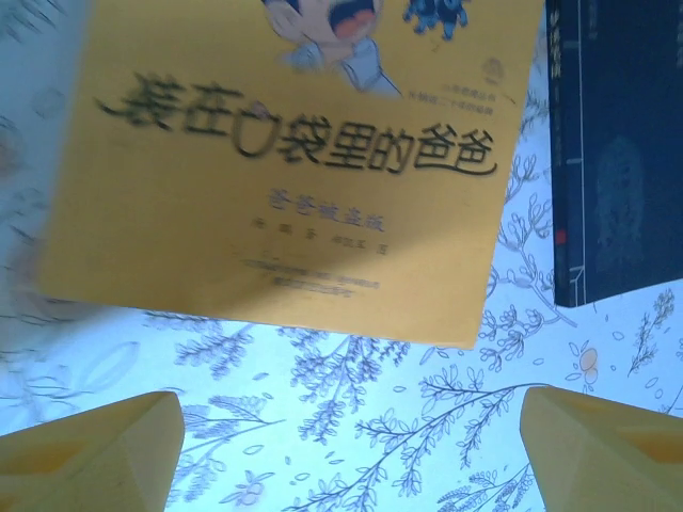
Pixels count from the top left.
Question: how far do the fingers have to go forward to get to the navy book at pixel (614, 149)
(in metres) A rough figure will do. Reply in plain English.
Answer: The navy book at pixel (614, 149) is 0.13 m ahead.

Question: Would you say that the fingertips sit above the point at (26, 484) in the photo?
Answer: Yes.

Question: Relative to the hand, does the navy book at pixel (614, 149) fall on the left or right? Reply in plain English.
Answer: Right, no doubt.

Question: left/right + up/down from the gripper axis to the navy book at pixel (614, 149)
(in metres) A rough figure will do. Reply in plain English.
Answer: The alignment correction needed for the navy book at pixel (614, 149) in the tool frame is 0.12 m right and 0.03 m up.

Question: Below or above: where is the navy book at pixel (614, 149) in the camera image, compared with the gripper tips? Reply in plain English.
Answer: The navy book at pixel (614, 149) appears above the gripper tips in the camera image.

